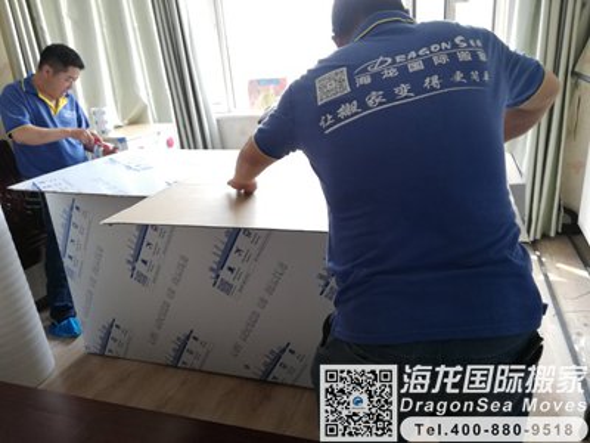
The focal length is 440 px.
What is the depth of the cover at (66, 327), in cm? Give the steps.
Edge pixels: (48, 334), (80, 325)
True size: about 20.0 cm
Apparent size = sqrt((80 - 48)^2 + (334 - 325)^2) = 33 px
Distance = focal length * true size / apparent size = 440 * 20.0 / 33 = 266.7 cm
